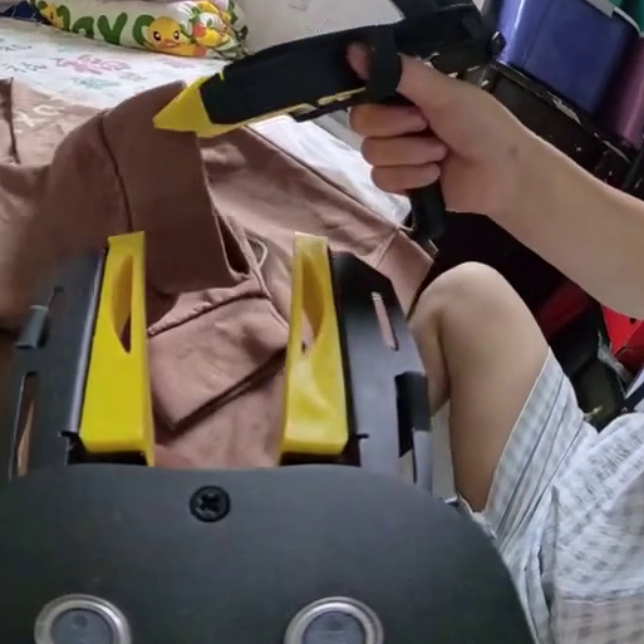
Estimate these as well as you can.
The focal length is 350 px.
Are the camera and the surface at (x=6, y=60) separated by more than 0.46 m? yes
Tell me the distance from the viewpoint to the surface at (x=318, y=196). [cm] I'd estimate 58.4 cm.
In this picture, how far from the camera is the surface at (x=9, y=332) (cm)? About 23.4 cm.
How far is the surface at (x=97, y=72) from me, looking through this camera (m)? Its depth is about 0.762 m.
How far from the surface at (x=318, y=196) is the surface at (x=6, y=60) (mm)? Straight line: 1180 mm.
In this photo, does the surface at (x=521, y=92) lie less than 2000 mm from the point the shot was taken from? yes
